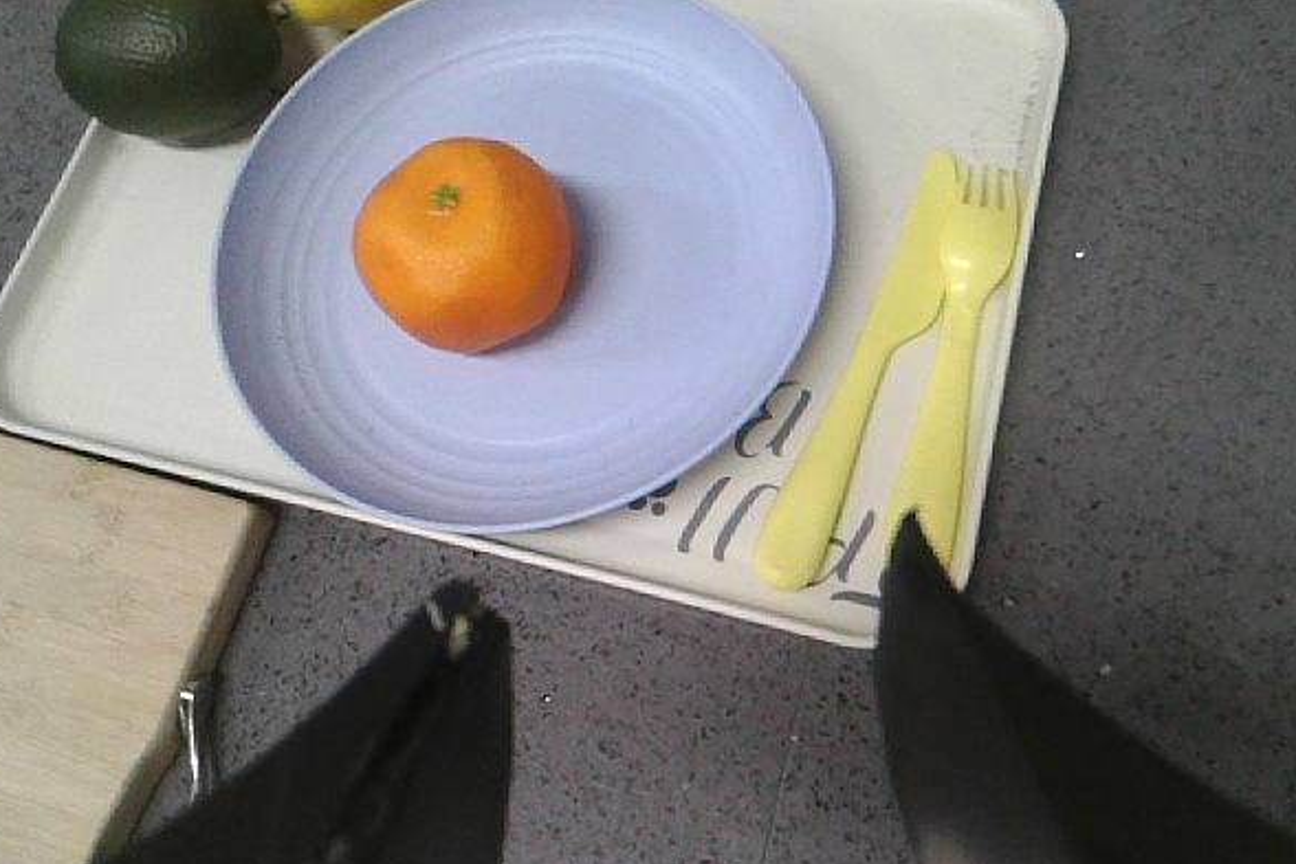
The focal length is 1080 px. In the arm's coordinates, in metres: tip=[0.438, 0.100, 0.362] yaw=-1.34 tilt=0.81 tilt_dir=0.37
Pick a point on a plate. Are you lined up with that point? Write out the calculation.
Plate: at (674, 128)
Where the gripper would land if lowered vertically: (808, 793)
Gap right in the image ~ -0.033 m
Gap up in the image ~ 0.237 m
Image right, in the arm's axes = (cos(yaw), sin(yaw)) = (cos(-1.34), sin(-1.34)) = (0.229, -0.973)
Image up, in the arm's axes = (-sin(yaw), cos(yaw)) = (0.973, 0.229)
Move = gap right * image right + gap up * image up = -0.033 * (0.229, -0.973) + 0.237 * (0.973, 0.229) = (0.223, 0.086) m
Target = tip + move = (0.438, 0.100) + (0.223, 0.086) = (0.661, 0.186) m
Length of the move = sqrt(0.223**2 + 0.086**2) = 0.239 m
Lined up (within 0.02 m)? 0.239 >= 0.02, so no
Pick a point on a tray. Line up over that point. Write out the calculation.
Tray: at (914, 53)
Where the gripper would land if lowered vertically: (808, 793)
Gap right in the image ~ 0.061 m
Gap up in the image ~ 0.263 m
Image right, in the arm's axes = (cos(yaw), sin(yaw)) = (cos(-1.34), sin(-1.34)) = (0.229, -0.973)
Image up, in the arm's axes = (-sin(yaw), cos(yaw)) = (0.973, 0.229)
Move = gap right * image right + gap up * image up = 0.061 * (0.229, -0.973) + 0.263 * (0.973, 0.229) = (0.270, 0.001) m
Target = tip + move = (0.438, 0.100) + (0.270, 0.001) = (0.708, 0.101) m
Length of the move = sqrt(0.270**2 + 0.001**2) = 0.270 m
Lined up before moving (within 0.02 m)? 0.270 >= 0.02, so no
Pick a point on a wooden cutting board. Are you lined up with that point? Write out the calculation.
Wooden cutting board: at (106, 570)
Where the gripper would land if lowered vertically: (808, 793)
Gap right in the image ~ -0.230 m
Gap up in the image ~ 0.075 m
Image right, in the arm's axes = (cos(yaw), sin(yaw)) = (cos(-1.34), sin(-1.34)) = (0.229, -0.973)
Image up, in the arm's axes = (-sin(yaw), cos(yaw)) = (0.973, 0.229)
Move = gap right * image right + gap up * image up = -0.230 * (0.229, -0.973) + 0.075 * (0.973, 0.229) = (0.020, 0.241) m
Target = tip + move = (0.438, 0.100) + (0.020, 0.241) = (0.458, 0.341) m
Length of the move = sqrt(0.020**2 + 0.241**2) = 0.242 m
Lined up (within 0.02 m)? 0.242 >= 0.02, so no
